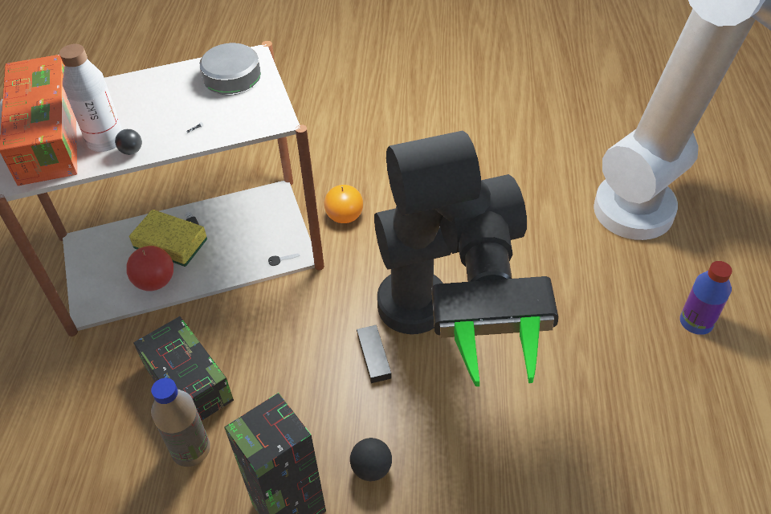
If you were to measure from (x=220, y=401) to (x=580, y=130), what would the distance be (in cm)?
85.2

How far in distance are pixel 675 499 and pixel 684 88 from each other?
56.2cm

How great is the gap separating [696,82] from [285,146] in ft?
2.187

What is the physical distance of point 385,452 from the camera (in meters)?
1.057

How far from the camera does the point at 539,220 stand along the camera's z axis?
1.387 meters

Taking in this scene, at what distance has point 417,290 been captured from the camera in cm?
118.8

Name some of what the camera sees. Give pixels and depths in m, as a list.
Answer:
- ball (128, 141): 1.051 m
- key (278, 259): 1.328 m

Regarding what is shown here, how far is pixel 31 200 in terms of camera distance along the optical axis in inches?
56.95

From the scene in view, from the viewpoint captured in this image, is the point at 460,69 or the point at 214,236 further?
the point at 460,69

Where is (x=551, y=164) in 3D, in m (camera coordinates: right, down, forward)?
(0.306, -0.171, 1.477)

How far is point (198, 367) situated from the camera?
1132mm

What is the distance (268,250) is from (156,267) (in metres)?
0.190

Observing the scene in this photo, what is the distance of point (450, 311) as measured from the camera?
897 mm

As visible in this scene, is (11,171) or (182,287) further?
(182,287)

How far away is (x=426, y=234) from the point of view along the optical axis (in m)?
1.051

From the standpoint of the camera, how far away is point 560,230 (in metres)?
1.370

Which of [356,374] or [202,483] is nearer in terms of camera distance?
[202,483]

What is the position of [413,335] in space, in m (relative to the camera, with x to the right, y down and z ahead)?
(0.043, 0.121, 1.237)
